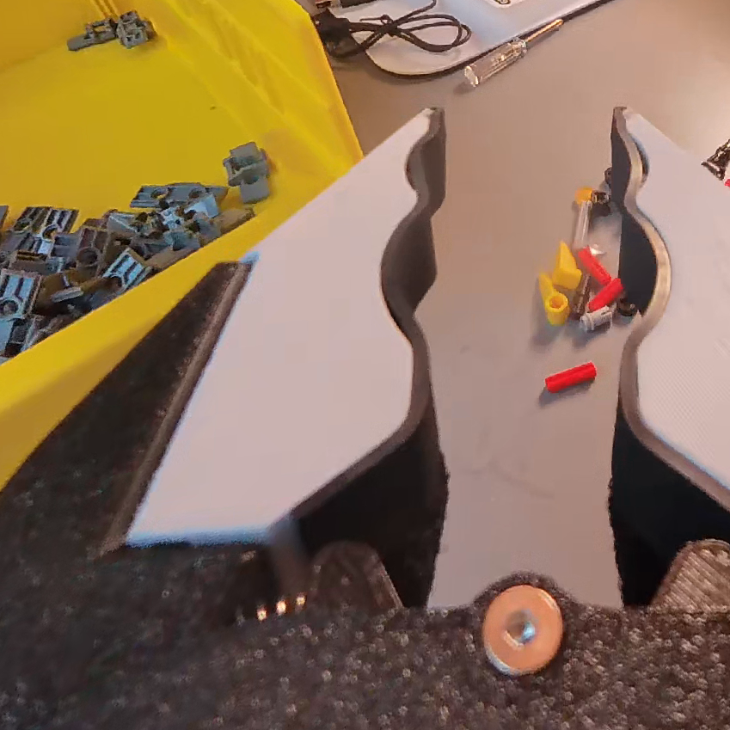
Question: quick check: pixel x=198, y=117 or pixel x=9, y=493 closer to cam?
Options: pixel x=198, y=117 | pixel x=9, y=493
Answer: pixel x=9, y=493

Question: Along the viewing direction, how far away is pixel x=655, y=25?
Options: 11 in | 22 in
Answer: 11 in

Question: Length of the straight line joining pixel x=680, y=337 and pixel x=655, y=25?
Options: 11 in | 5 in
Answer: 11 in

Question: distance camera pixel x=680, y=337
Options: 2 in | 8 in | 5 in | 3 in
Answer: 3 in

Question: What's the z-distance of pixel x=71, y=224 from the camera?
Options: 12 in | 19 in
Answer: 12 in

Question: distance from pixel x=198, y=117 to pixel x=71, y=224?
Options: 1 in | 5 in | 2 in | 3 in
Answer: 3 in

